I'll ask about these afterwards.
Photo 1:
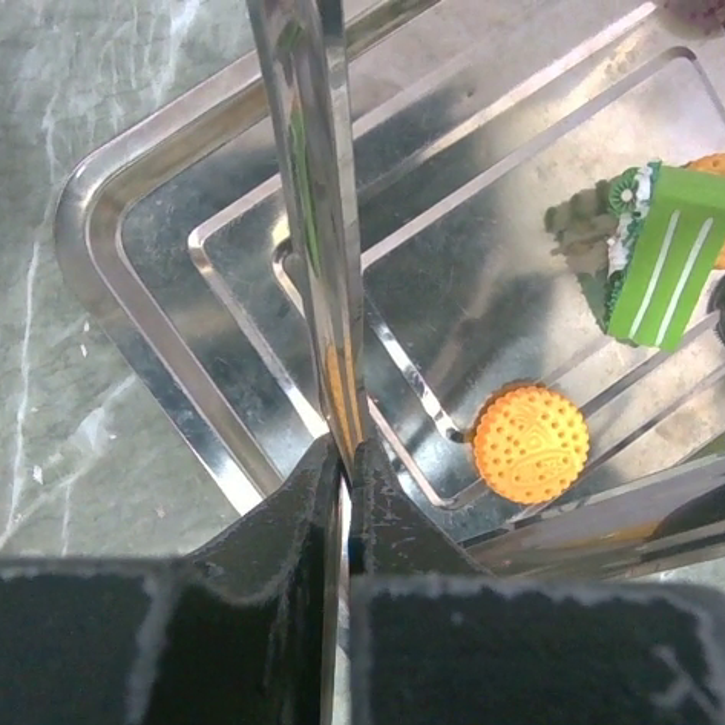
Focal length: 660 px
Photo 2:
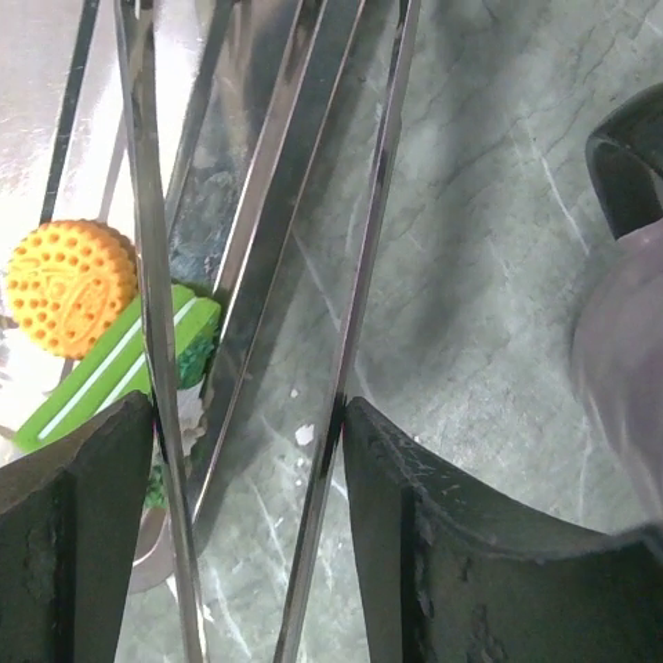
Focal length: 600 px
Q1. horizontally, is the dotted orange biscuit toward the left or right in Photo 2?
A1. Left.

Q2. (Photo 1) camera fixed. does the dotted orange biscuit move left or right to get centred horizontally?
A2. Left.

